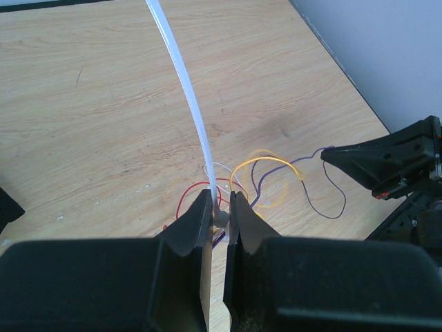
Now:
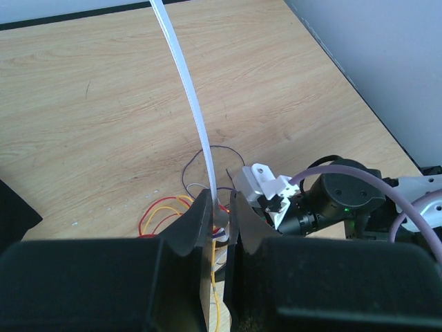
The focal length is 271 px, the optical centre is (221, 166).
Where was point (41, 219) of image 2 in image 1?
[24, 212]
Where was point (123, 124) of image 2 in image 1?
[114, 115]
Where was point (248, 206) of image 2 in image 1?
on the gripper
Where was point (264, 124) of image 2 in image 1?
[261, 120]
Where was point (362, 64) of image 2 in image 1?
[363, 62]
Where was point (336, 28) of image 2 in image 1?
[337, 24]
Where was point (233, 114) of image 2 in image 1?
[229, 109]
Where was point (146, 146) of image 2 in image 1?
[138, 139]
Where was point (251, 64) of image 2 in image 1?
[249, 59]
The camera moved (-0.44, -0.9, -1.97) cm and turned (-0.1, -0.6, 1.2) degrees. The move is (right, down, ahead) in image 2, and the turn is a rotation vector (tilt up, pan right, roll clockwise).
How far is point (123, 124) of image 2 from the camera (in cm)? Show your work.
Match in image 1: (114, 115)
Lens distortion: small
Corrected for the turn = (114, 115) rotated by (0.1, 0.6, -1.2) degrees = (116, 117)
Disparity in x = 116 − 123 = -7 px, too small to triangulate
Estimated depth ≈ 49.7 cm
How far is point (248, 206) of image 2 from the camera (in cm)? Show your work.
Match in image 1: it moves with the camera, so can't triangulate
Estimated depth ≈ 11.5 cm
